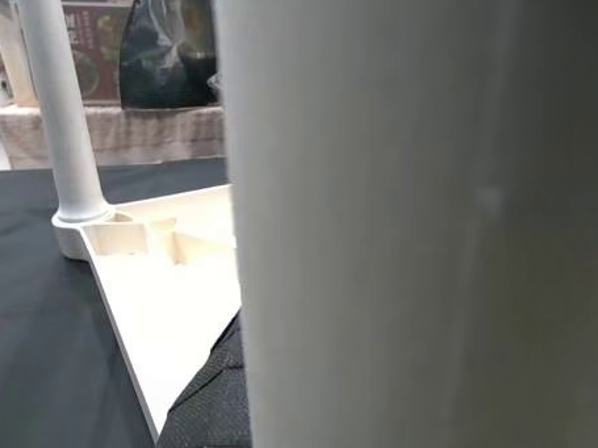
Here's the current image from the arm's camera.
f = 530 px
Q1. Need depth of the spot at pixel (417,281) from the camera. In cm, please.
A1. ~4.6 centimeters

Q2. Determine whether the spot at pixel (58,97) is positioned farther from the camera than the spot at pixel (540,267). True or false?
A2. true

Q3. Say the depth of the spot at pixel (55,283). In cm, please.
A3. ~44.9 centimeters

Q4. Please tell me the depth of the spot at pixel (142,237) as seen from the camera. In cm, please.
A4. ~46.4 centimeters

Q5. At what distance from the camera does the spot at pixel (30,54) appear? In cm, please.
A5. ~43.1 centimeters

